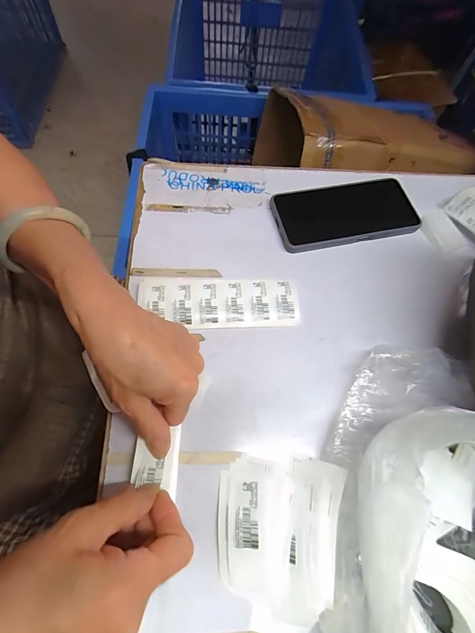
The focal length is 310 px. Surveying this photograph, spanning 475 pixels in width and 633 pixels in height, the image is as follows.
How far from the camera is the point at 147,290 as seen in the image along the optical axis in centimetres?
30.4

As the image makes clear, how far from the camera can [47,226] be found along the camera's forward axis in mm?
229

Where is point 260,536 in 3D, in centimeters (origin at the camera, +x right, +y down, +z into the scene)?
(1.7, 16.1, 22.4)

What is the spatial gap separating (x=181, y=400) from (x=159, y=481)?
7.1 cm

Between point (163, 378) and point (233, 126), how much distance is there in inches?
38.23

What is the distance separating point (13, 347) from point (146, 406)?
17.4 cm

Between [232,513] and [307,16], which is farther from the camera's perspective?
[307,16]

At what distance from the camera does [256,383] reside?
287 millimetres

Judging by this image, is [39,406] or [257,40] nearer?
[39,406]

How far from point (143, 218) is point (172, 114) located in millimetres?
767

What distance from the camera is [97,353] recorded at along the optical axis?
0.198 meters

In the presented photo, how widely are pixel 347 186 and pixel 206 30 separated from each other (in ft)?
4.834

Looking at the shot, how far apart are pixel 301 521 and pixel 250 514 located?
0.123 feet

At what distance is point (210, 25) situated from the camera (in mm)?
1313

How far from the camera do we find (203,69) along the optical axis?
145.8cm

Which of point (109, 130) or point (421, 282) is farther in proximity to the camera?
point (109, 130)

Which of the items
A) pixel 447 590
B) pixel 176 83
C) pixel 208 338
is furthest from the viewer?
pixel 176 83

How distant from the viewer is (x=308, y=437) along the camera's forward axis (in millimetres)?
267

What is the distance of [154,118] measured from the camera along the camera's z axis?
0.972 m

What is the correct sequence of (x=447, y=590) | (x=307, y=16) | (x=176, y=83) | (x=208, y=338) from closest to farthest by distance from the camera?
(x=447, y=590) → (x=208, y=338) → (x=176, y=83) → (x=307, y=16)

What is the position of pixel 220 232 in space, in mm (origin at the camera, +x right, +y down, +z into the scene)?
(-19, -95, 348)

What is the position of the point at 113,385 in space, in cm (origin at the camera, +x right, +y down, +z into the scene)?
(-8.4, 4.7, 20.6)

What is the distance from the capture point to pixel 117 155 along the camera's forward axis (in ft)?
4.419
